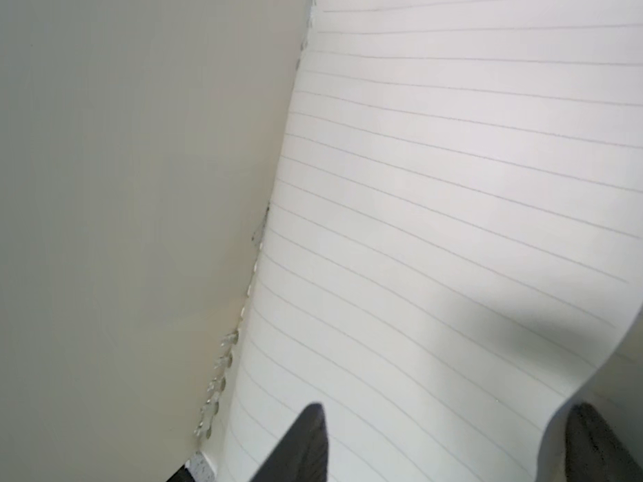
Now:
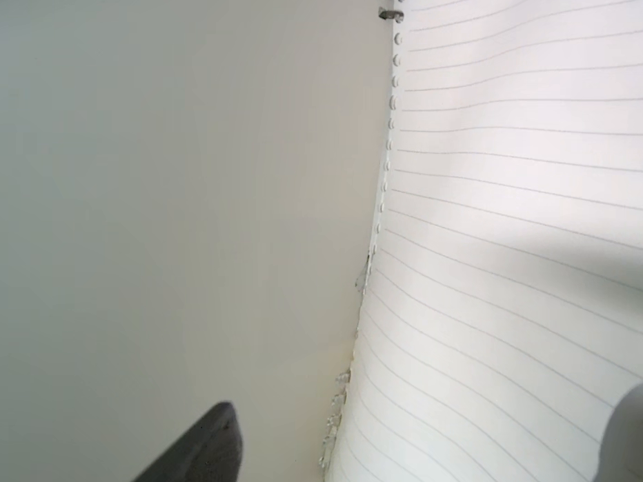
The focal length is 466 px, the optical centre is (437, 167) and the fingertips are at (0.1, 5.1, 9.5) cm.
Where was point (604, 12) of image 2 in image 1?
out of view
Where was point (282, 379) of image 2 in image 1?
[165, 338]
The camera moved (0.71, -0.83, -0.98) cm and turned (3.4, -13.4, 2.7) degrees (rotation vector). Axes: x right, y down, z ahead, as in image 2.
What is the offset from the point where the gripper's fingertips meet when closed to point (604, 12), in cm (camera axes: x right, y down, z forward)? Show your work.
Match in image 1: out of view, so can't triangulate
Depth by eye ~ 13.8 cm
Right of the camera ~ 4.9 cm
Down from the camera ~ -4.3 cm
From the fingertips = (right, down, depth) - fingertips = (4.9, -4.3, 13.8) - (0.1, 5.1, 9.5) = (4.8, -9.4, 4.3) cm
Between the fingers? no
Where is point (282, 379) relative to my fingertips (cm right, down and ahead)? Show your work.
Match in image 1: (165, 338)
Lens distortion: small, but non-square pixels can throw off triangulation
Depth by eye ~ 20.0 cm
Right of the camera ~ -6.7 cm
Down from the camera ~ 8.5 cm
From the fingertips = (right, down, depth) - fingertips = (-6.7, 8.5, 20.0) - (0.1, 5.1, 9.5) = (-6.8, 3.4, 10.5) cm
Between the fingers? no
